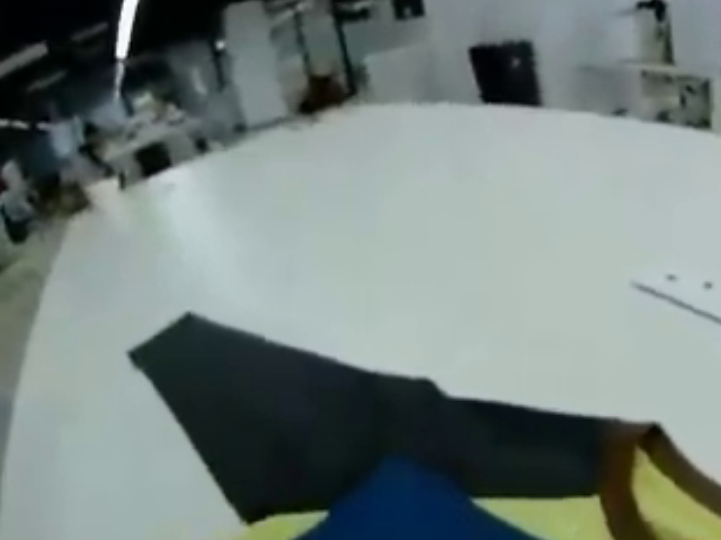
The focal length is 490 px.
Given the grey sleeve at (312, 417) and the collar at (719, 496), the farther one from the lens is the grey sleeve.
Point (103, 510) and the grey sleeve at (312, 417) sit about seventeen centimetres from each other.
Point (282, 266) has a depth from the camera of fifty-nine centimetres.
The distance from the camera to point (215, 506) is twenty-eight centimetres.
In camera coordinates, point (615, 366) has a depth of twenty-nine centimetres.
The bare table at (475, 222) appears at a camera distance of fifty-six centimetres.
